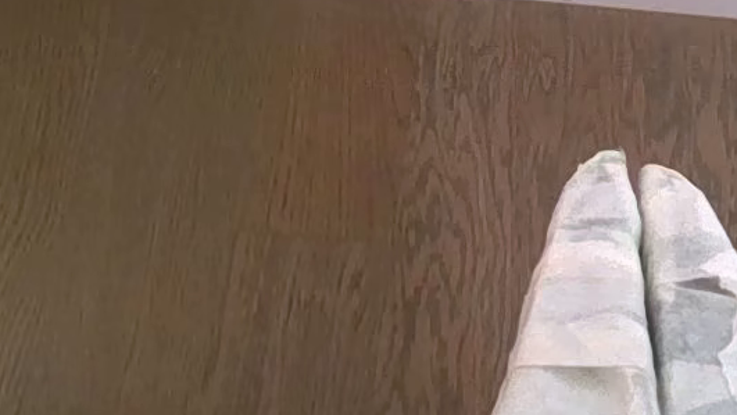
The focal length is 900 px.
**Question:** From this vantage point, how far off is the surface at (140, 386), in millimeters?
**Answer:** 712 mm.

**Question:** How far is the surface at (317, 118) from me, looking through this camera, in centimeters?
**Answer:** 74.7 cm.

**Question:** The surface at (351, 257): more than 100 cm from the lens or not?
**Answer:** Nope.

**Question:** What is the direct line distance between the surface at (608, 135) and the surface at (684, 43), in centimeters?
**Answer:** 10.3 cm.

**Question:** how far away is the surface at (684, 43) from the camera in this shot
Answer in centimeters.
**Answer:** 70.9 cm.

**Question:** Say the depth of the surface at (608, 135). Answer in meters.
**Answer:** 0.701 m.

